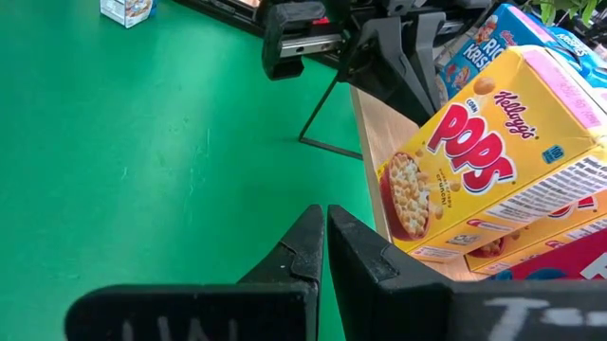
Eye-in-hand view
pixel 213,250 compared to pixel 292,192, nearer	Pixel 213,250
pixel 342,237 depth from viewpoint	81mm
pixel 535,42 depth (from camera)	220mm
